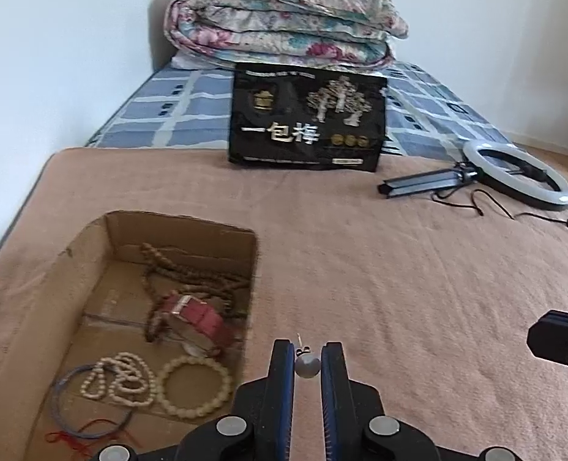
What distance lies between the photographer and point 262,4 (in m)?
0.963

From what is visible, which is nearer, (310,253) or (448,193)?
(310,253)

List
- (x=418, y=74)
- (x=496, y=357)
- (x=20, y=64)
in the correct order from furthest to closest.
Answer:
(x=418, y=74), (x=20, y=64), (x=496, y=357)

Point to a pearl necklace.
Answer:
(120,379)

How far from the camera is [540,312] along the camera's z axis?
362 millimetres

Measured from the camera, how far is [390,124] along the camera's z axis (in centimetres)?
81.6

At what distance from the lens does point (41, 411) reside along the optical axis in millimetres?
229

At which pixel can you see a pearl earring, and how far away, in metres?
(306,367), 0.113 metres

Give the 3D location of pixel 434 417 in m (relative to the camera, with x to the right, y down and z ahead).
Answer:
(0.123, 0.152, 0.264)

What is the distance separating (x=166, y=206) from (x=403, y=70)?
1.240 metres

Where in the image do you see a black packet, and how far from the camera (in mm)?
(308, 122), 538 mm

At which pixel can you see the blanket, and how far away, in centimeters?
(426, 299), 37.2 centimeters

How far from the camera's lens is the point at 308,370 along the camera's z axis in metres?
0.113

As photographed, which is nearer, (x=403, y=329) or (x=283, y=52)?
(x=403, y=329)

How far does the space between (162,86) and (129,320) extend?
81.0 cm

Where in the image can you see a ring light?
(518, 174)

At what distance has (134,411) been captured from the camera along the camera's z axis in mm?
247

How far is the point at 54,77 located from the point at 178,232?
0.406 meters

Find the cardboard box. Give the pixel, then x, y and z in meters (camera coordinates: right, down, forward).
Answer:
(59, 299), at (-0.196, 0.056, 0.281)

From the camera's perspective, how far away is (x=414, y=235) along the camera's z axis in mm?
463

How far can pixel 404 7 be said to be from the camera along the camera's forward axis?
139.0 centimetres

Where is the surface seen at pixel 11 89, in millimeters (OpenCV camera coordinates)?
(-370, -197, 387)

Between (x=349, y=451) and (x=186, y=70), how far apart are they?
1175 mm
